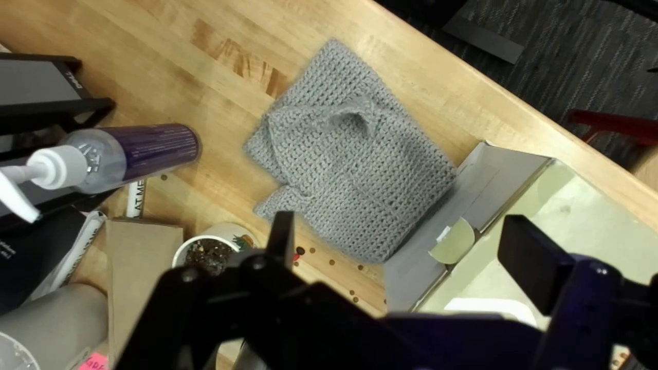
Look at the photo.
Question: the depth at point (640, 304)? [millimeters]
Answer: 109

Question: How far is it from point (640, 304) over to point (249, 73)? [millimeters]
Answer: 363

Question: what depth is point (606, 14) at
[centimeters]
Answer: 114.7

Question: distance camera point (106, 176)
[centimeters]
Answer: 27.5

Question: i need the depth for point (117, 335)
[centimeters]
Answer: 42.8

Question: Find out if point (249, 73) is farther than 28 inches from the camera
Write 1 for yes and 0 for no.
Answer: 0

